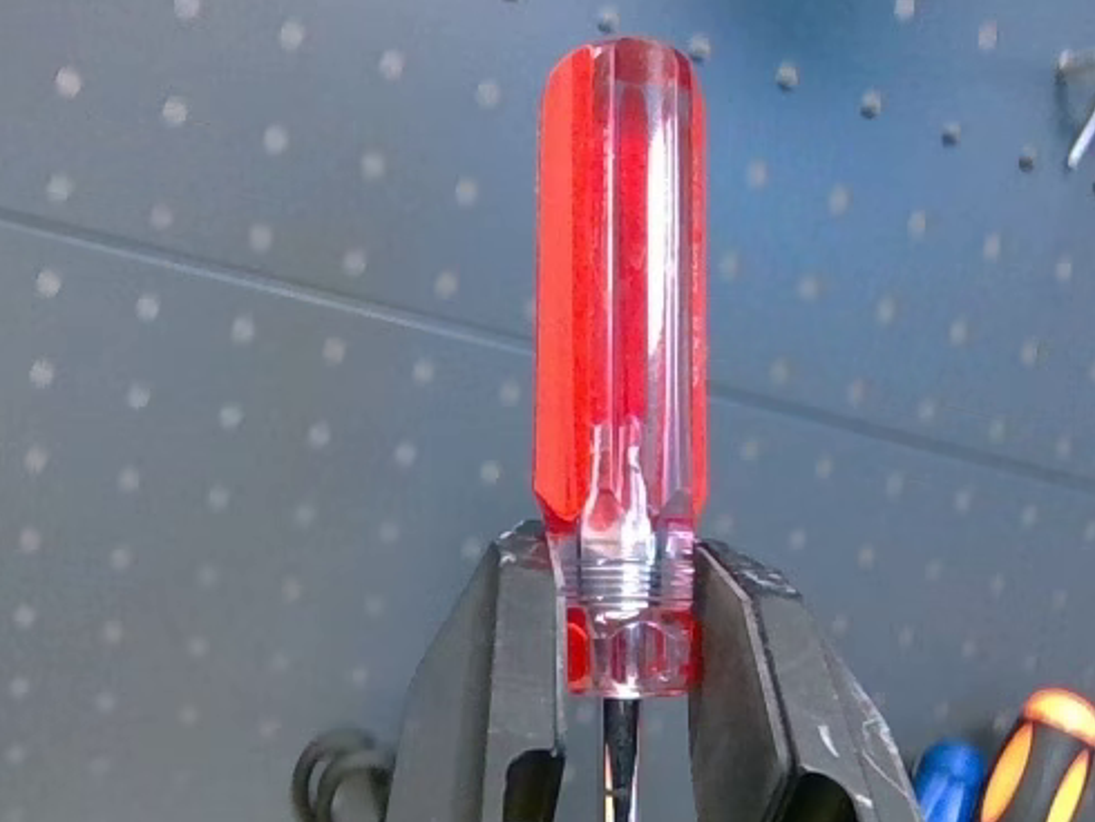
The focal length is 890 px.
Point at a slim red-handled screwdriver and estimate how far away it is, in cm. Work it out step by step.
Position in the image: (617, 313)
Opposite edges: (535, 435), (705, 435)
Size in pixels = 705 − 535 = 170 px
Actual size ≈ 2.2 cm
Depth = focal length × actual size ÷ size in pixels = 890 × 2.2 ÷ 170 = 11.5 cm
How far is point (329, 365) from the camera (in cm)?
23.2
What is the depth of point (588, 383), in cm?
11.4
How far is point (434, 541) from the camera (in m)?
0.251
